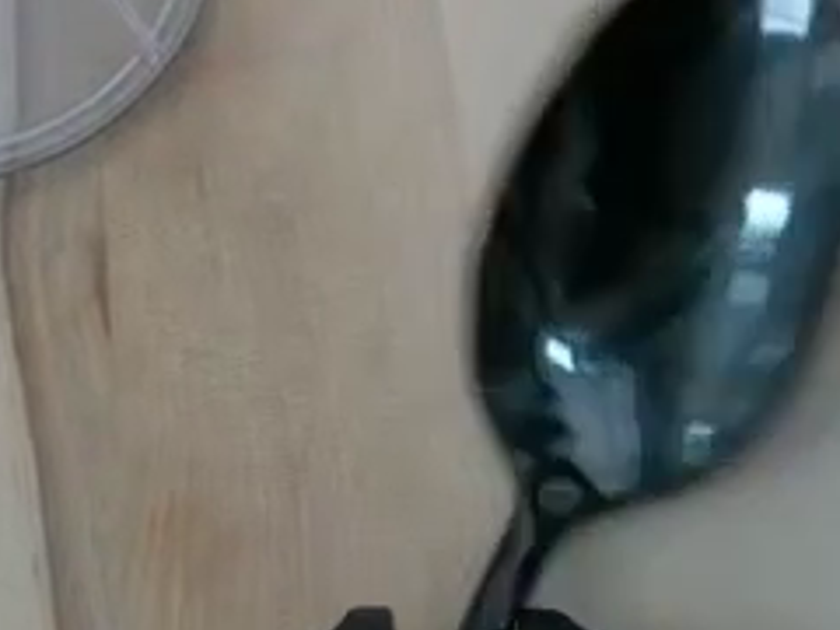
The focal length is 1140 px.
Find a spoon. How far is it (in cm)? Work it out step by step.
Pixel: (670, 225)
Edge pixels: (474, 362), (739, 454)
Size in pixels = √((739 − 474)² + (454 − 362)²) = 281 px
True size ≈ 2.6 cm
Distance = focal length × true size / size in pixels = 1140 × 2.6 / 281 = 10.5 cm
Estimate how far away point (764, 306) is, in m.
0.097
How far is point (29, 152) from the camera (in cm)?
13.3
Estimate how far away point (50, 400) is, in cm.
12.4
